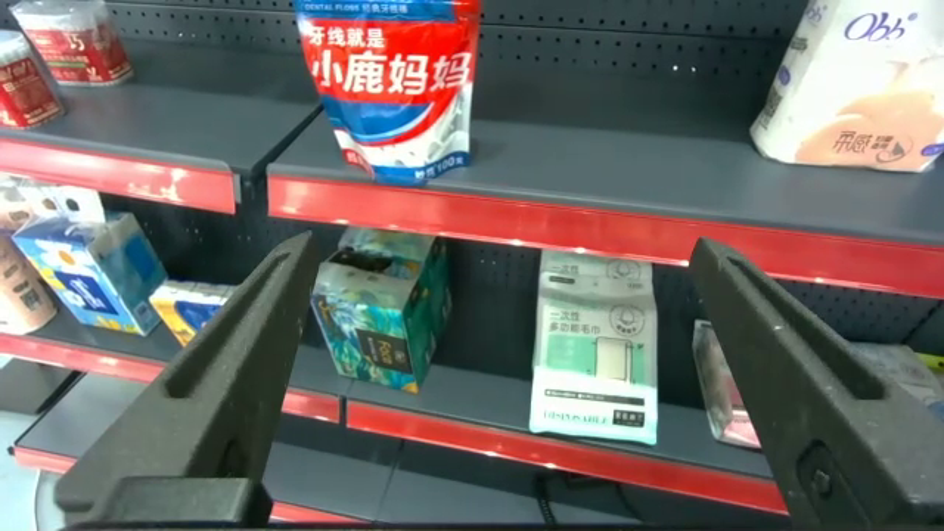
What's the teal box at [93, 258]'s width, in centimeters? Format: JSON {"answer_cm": 24.6}
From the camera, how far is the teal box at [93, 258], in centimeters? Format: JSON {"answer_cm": 81.5}
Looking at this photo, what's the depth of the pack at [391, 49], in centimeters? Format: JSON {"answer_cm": 38.1}
